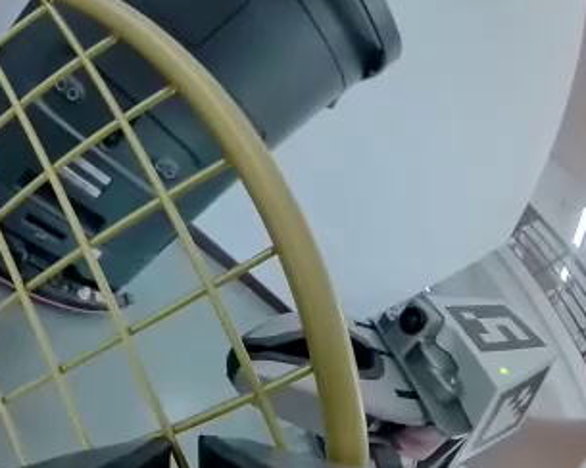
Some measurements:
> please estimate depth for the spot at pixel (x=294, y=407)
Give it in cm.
12.7 cm
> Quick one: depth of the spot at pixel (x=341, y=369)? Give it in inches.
3.0 in
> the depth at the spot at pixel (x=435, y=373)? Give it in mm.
156 mm
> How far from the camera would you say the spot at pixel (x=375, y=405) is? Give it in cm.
13.1 cm
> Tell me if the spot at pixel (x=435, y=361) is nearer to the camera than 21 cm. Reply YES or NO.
YES
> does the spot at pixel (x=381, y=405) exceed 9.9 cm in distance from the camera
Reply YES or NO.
YES
